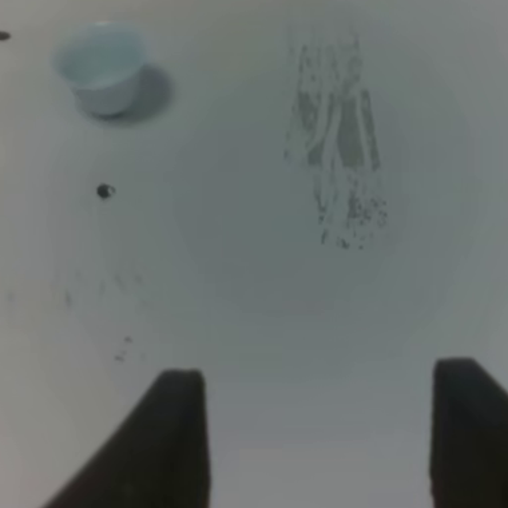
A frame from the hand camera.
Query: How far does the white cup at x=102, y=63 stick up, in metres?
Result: It's 0.042 meters tall.
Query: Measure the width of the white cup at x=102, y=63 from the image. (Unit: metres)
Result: About 0.052 meters, judging by the image.
